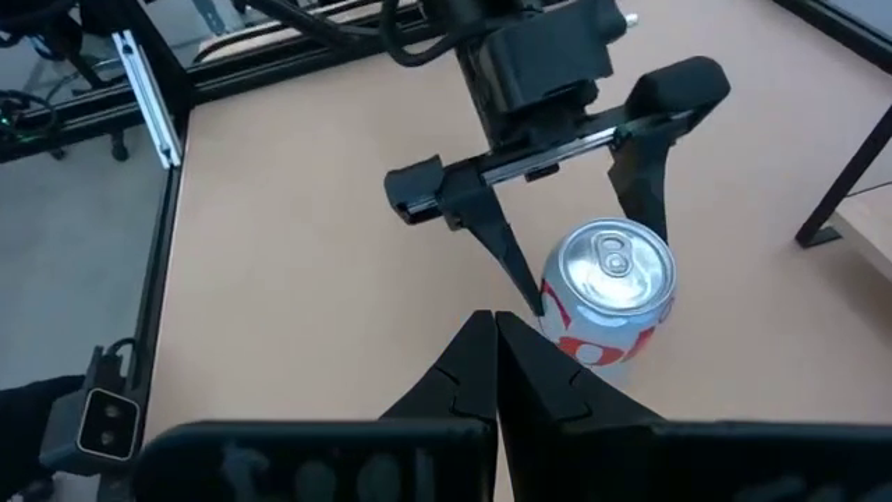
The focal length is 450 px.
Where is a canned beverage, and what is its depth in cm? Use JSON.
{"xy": [608, 276], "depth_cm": 21.0}
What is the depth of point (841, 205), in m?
0.31
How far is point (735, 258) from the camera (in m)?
0.34
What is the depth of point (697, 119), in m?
0.23
